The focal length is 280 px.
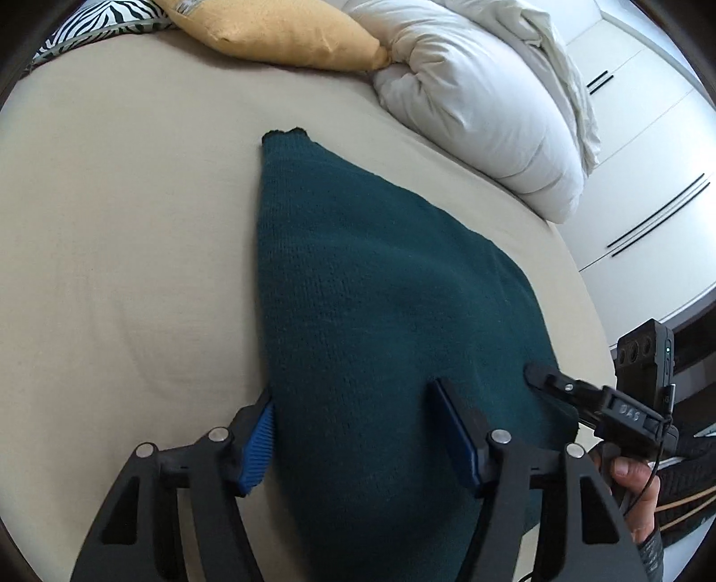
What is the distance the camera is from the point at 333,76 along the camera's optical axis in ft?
1.102

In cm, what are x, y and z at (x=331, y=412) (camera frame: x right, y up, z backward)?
(-1.0, -3.8, -9.5)

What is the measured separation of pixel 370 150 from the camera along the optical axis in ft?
0.786

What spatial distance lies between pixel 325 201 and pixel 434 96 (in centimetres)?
31.3

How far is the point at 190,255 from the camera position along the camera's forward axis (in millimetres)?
107

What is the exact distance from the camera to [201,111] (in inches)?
5.73

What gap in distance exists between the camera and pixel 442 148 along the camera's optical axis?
14.55 inches

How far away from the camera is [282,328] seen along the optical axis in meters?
0.109

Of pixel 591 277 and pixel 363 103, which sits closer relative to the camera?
pixel 363 103

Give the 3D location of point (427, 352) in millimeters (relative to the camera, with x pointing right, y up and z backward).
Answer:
(32, -20, -124)

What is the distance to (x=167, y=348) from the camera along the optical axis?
0.287 feet

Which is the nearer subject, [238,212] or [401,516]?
[401,516]

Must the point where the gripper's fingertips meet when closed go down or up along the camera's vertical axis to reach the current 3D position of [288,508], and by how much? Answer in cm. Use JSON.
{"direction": "down", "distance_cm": 4.4}

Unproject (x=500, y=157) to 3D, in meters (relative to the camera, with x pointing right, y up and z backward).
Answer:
(0.240, 0.256, -0.366)

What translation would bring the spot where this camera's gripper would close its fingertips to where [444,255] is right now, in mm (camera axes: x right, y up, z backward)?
(58, 70, -43)

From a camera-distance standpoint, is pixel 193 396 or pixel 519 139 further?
pixel 519 139

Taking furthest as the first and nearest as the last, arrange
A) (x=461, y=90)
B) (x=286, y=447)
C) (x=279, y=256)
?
(x=461, y=90)
(x=279, y=256)
(x=286, y=447)

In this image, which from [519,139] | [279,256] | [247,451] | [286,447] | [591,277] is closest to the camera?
[247,451]

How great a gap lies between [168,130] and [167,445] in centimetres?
18.9

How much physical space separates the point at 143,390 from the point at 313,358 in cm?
6.9

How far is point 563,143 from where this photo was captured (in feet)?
1.130

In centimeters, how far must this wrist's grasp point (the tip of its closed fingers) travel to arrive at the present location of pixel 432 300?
5.6

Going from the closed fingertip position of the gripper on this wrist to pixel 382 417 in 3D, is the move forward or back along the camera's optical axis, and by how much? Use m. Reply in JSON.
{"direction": "back", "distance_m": 0.031}

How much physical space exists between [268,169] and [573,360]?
47.2 cm

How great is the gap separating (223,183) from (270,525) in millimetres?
171

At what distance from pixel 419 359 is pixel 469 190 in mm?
320

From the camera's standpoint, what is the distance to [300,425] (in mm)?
94
